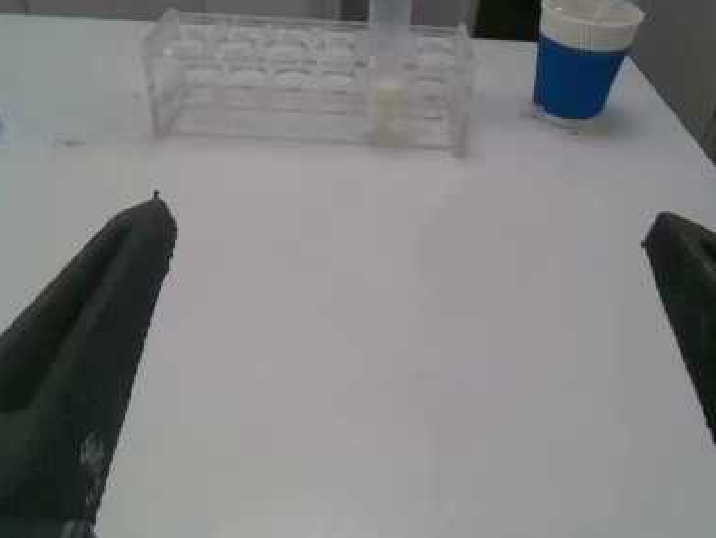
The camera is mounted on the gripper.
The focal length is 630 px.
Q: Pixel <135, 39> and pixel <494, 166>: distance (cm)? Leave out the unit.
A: 39.0
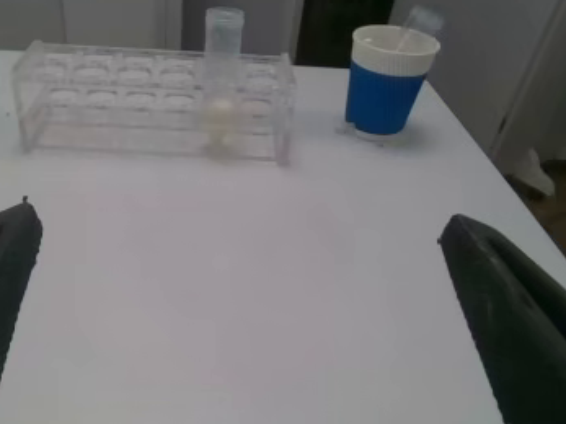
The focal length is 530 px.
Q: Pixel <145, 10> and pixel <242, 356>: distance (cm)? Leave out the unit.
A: 105.8
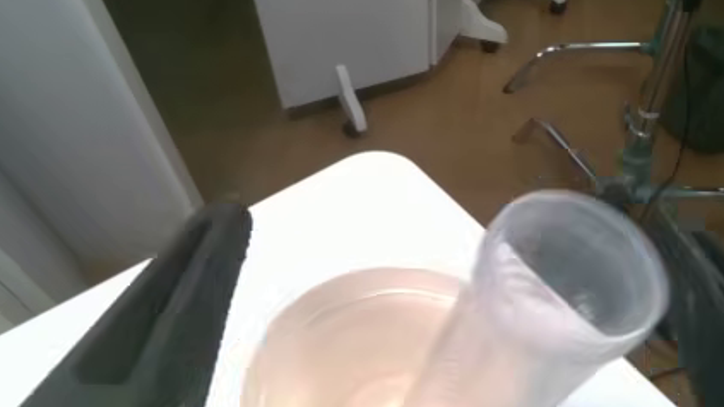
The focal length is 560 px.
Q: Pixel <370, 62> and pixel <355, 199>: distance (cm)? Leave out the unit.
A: 114.3
